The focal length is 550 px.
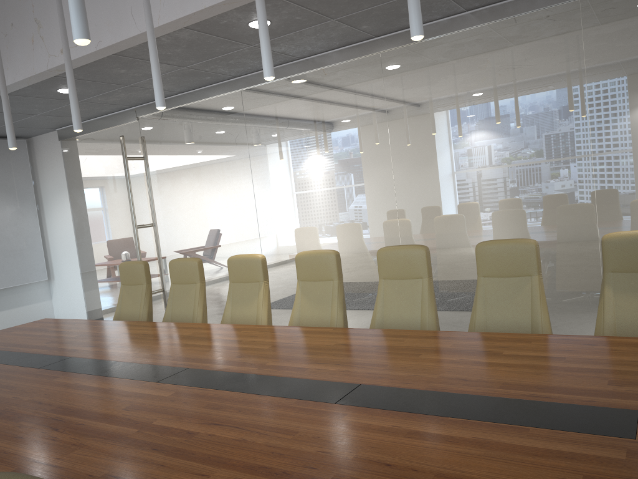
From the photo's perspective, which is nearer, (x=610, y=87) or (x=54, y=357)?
(x=54, y=357)

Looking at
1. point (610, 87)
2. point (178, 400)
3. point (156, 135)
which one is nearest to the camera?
point (178, 400)

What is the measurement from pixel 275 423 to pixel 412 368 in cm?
87

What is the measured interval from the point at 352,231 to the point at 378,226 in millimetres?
342

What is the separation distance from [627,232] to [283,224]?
428 cm

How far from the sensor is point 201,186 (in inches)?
304

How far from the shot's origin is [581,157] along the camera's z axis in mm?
5133

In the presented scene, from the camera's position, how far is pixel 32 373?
12.3 ft

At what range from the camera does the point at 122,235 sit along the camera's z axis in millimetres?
8751

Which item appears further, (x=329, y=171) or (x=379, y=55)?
(x=329, y=171)

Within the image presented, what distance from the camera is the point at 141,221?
8481 mm

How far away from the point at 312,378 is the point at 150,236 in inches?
239

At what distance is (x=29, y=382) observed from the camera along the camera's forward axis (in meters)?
3.54

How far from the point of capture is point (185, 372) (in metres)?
3.35

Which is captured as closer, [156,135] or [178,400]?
[178,400]

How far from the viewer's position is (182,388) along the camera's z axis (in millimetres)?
3061

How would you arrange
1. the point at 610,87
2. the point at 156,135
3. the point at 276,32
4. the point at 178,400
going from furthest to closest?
the point at 156,135 → the point at 276,32 → the point at 610,87 → the point at 178,400

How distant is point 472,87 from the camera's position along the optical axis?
5580 mm

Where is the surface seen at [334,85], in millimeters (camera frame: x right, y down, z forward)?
(177, -1782, 6411)

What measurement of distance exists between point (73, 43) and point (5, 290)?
18.5ft

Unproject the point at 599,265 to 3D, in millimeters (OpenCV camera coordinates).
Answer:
(2625, 242, 5167)

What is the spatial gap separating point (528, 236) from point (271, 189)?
3176mm

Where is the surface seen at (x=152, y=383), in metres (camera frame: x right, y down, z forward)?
(-0.97, 0.84, 3.22)
